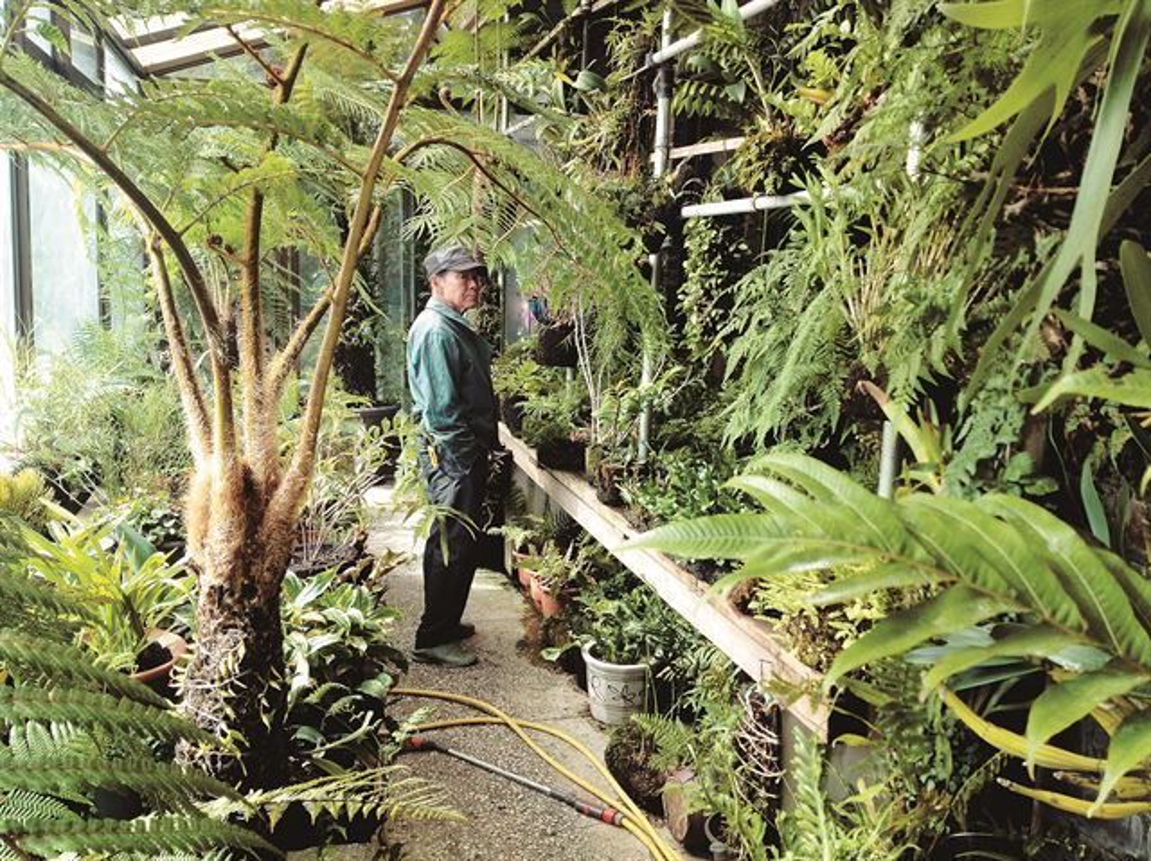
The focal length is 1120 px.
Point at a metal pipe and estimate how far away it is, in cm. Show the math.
Location: (887, 426)
Edge pixels: (887, 498), (916, 121)
Size in pixels = √((916 - 887)² + (498 - 121)²) = 378 px
Physical size ≈ 94.2 cm
Depth = focal length × physical size / size in pixels = 1120 × 94.2 / 378 = 279.1 cm
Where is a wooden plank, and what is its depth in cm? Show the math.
Location: (680, 588)
Edge pixels: (500, 434), (824, 714)
Size in pixels = √((824 - 500)² + (714 - 434)²) = 428 px
Physical size ≈ 127.6 cm
Depth = focal length × physical size / size in pixels = 1120 × 127.6 / 428 = 333.9 cm
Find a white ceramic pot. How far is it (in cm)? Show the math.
Location: (614, 687)
Edge pixels: (588, 644), (632, 714)
Size in pixels = √((632 - 588)² + (714 - 644)²) = 83 px
Physical size ≈ 32.5 cm
Depth = focal length × physical size / size in pixels = 1120 × 32.5 / 83 = 438.6 cm
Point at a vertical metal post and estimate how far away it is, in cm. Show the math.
Location: (659, 169)
Edge pixels: (641, 461), (669, 8)
Size in pixels = √((669 - 641)² + (461 - 8)²) = 454 px
Physical size ≈ 174.0 cm
Depth = focal length × physical size / size in pixels = 1120 × 174.0 / 454 = 429.3 cm
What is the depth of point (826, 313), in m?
2.960
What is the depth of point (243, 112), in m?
2.337
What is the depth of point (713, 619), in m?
3.268
